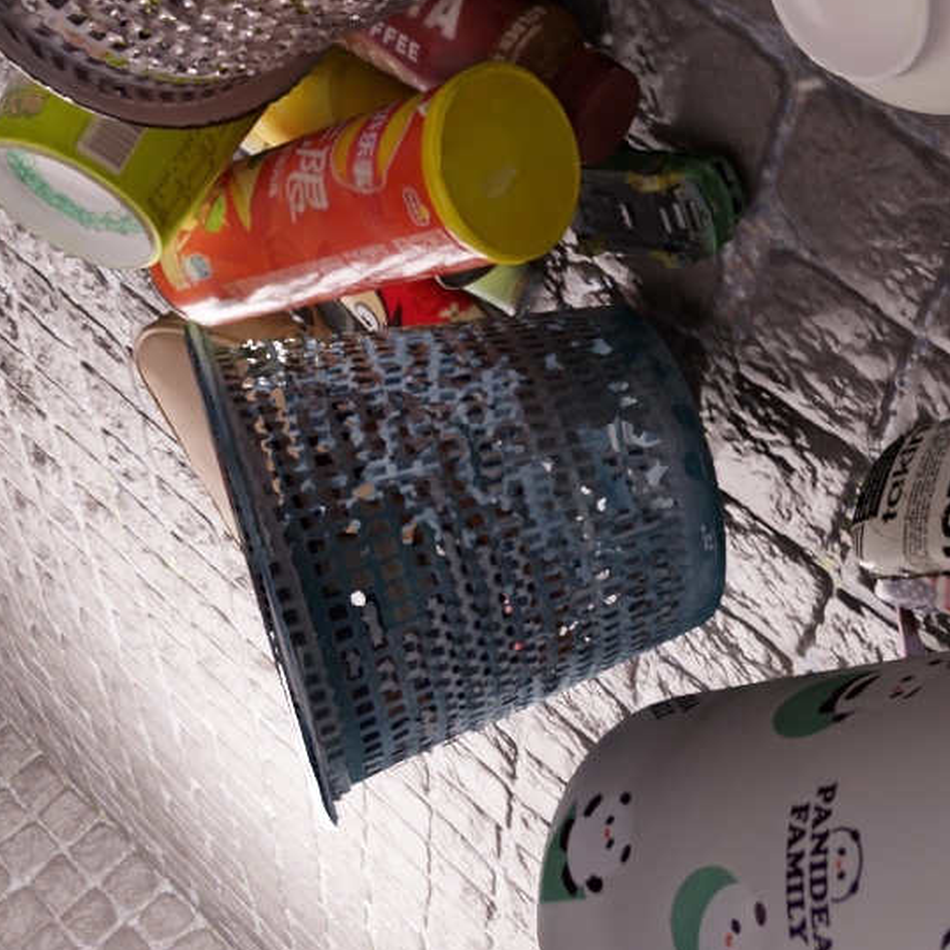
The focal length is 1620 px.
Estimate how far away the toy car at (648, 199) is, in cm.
64.9
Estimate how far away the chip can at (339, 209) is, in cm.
65.9
